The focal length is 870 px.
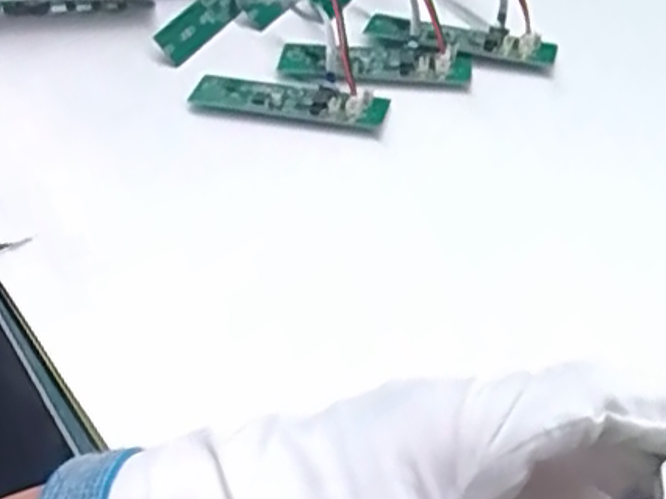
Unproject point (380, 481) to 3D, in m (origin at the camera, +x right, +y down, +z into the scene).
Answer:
(0.010, 0.049, 0.188)

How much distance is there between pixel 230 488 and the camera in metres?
0.19

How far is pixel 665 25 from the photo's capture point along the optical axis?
1.628 ft

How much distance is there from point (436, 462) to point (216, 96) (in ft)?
0.74

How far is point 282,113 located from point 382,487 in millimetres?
205

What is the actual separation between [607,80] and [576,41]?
0.092 feet

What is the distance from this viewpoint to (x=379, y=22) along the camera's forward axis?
1.309 ft

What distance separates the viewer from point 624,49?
0.49m

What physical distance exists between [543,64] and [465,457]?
0.24 meters

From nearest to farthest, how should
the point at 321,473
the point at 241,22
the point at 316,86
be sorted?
the point at 321,473, the point at 316,86, the point at 241,22

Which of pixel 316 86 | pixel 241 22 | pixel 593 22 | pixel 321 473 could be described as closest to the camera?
pixel 321 473

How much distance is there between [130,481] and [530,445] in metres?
0.09

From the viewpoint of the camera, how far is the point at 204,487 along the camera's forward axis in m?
0.20

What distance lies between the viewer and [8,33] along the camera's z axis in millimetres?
419

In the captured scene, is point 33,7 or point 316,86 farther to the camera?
point 33,7

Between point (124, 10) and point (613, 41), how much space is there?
268 mm

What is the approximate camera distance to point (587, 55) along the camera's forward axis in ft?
1.58

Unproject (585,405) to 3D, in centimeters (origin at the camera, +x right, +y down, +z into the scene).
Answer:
(5.4, 3.3, 19.0)

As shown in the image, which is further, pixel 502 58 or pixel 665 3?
pixel 665 3

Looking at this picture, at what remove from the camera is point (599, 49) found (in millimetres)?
484

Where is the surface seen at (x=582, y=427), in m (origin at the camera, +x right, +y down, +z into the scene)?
(0.053, 0.038, 0.190)

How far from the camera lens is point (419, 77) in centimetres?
37.4

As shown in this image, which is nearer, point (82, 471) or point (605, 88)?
point (82, 471)
